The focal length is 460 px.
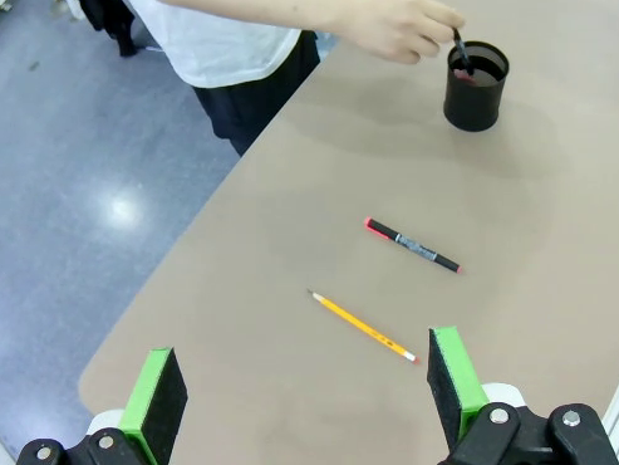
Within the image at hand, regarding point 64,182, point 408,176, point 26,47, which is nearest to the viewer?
point 408,176

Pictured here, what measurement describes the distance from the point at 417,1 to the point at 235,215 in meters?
0.367

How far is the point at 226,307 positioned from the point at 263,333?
0.201 ft

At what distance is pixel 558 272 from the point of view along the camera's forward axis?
510mm

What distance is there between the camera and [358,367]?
1.694 feet

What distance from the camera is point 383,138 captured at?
62.9 cm

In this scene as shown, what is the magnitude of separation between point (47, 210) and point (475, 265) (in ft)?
6.594

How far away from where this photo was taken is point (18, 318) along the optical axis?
172.7 centimetres

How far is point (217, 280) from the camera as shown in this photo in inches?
23.33

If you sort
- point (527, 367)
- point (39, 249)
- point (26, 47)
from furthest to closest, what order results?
1. point (26, 47)
2. point (39, 249)
3. point (527, 367)

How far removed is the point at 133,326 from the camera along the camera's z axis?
0.590m

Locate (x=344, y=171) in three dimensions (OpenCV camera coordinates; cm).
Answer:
(4.8, -8.3, 62.1)

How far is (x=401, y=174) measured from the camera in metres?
0.603

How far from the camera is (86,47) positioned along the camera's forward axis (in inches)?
93.26

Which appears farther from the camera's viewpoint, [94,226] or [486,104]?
[94,226]

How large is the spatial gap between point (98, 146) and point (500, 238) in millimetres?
1973

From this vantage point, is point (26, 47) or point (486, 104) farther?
point (26, 47)

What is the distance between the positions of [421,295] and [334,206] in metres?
0.165

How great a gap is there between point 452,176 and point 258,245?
0.276m

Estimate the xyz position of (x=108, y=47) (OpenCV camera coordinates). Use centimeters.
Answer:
(-116.1, -107.1, 231.5)

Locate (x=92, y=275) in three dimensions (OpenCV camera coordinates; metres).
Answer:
(-0.895, 0.183, 1.733)

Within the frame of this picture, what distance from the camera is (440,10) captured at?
1.536 feet

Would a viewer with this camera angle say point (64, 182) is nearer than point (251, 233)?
No
